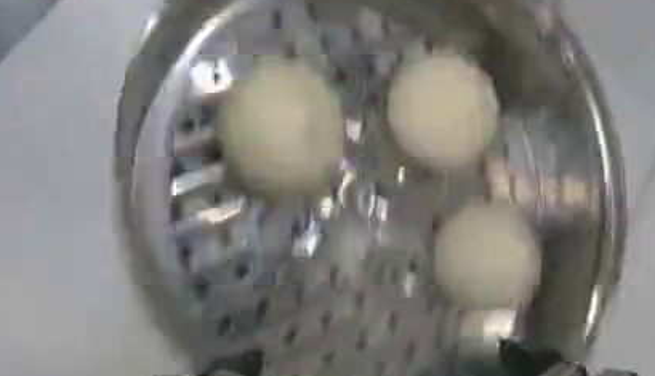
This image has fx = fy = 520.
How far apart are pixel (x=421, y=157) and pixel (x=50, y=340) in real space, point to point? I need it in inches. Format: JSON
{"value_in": 12}
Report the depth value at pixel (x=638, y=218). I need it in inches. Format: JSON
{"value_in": 24}
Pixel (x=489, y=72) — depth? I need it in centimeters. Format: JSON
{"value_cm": 38}
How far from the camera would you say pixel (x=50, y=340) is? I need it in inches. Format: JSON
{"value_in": 16}
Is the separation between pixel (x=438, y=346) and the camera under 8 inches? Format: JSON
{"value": false}
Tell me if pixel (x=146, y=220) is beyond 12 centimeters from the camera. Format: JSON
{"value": true}
